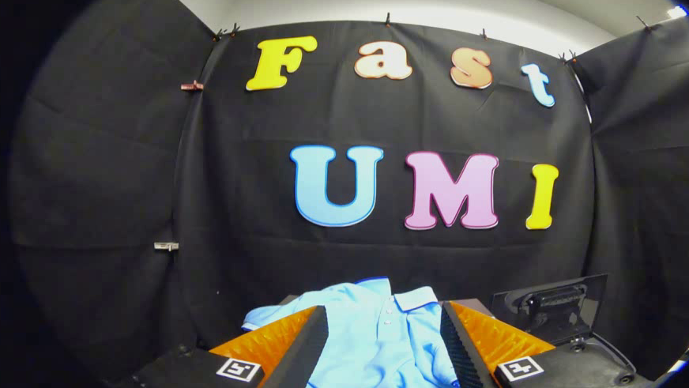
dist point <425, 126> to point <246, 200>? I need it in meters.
roughly 0.73 meters

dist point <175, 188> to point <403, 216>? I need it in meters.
roughly 0.90 meters

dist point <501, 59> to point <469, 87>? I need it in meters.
roughly 0.31 meters

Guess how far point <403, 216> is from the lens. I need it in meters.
0.90 meters or so.

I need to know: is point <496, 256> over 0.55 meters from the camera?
yes

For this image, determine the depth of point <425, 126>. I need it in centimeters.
Close to 91 centimeters.

